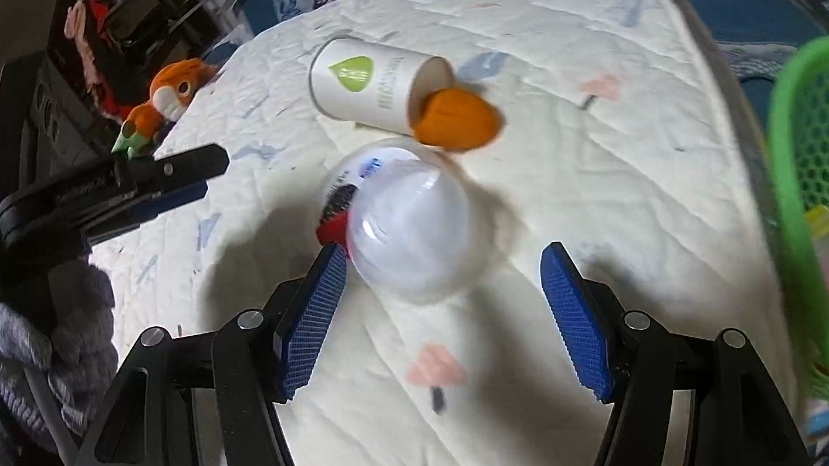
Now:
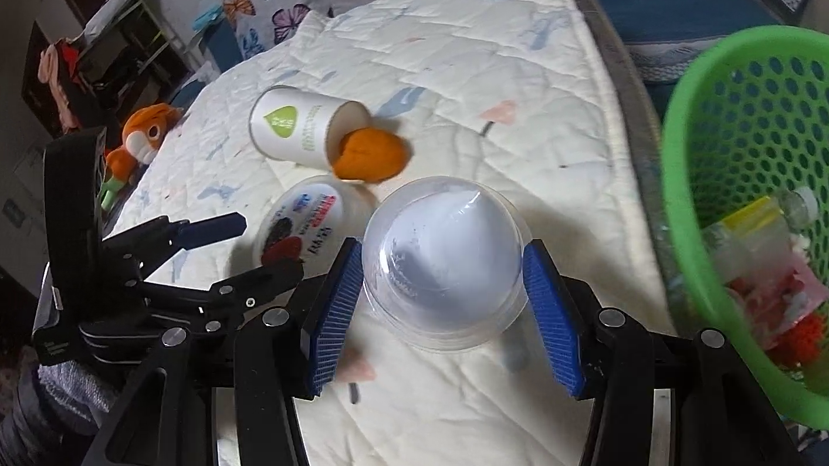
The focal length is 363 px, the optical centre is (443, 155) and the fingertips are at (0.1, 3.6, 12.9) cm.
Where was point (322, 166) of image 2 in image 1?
[396, 129]
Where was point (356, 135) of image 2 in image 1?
[441, 95]
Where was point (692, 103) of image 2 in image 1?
[792, 99]
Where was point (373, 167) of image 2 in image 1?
[463, 131]
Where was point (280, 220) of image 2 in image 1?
[342, 187]
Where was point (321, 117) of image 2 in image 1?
[404, 70]
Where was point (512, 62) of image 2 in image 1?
[605, 36]
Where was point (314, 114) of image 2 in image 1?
[395, 66]
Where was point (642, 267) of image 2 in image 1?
[759, 261]
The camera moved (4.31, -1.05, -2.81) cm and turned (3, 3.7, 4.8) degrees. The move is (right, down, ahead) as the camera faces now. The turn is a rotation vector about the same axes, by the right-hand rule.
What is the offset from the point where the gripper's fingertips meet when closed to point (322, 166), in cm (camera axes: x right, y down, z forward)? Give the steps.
Same point in image 1: (396, 129)
Lens distortion: too large to triangulate
Depth: about 25.1 cm
Right of the camera: about -8.6 cm
Down from the camera: about 0.9 cm
From the fingertips = (right, down, depth) - fingertips = (-8.6, 0.9, 25.1) - (0.1, 3.6, 12.9) = (-8.7, -2.7, 12.2) cm
Between the fingers? no
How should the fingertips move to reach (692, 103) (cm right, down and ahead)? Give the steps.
Same point in image 1: (792, 99)
Lens distortion: too large to triangulate
Depth: about 17.7 cm
Right of the camera: about 14.9 cm
Down from the camera: about -3.1 cm
From the fingertips = (right, down, depth) - fingertips = (14.9, -3.1, 17.7) - (0.1, 3.6, 12.9) = (14.8, -6.7, 4.8) cm
Between the fingers? no
